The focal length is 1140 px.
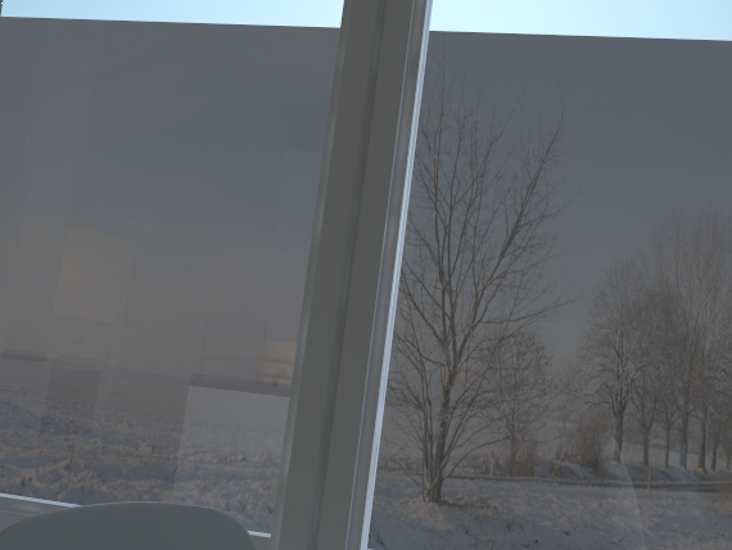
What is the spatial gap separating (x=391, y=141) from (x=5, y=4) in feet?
3.84

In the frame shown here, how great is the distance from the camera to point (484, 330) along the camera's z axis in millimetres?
2545

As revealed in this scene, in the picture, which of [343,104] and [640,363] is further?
[343,104]

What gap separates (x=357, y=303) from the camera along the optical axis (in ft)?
8.57

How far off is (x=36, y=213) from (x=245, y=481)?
0.87 m

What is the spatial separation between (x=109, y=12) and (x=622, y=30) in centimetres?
132

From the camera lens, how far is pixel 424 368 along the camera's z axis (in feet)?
8.47

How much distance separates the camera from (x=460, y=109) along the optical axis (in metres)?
2.62

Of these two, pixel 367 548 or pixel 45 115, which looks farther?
pixel 45 115

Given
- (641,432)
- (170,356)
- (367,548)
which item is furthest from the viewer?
(170,356)

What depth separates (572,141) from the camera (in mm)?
2534

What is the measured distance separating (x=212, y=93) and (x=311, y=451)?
0.91m

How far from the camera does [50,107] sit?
2967mm

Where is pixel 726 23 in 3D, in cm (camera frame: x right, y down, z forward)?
(81, -56, 245)

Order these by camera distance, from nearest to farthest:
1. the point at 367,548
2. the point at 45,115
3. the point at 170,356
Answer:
the point at 367,548 → the point at 170,356 → the point at 45,115

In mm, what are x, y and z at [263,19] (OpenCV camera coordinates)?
(-255, -634, 2811)

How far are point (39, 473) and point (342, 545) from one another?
0.79 meters

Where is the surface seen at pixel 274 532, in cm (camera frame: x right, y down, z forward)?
(-20, 57, 263)

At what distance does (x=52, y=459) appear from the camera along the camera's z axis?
9.31 feet

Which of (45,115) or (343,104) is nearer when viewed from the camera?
(343,104)

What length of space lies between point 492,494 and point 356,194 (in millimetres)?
743

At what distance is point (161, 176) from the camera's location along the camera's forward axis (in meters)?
2.84

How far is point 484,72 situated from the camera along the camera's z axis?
2617mm
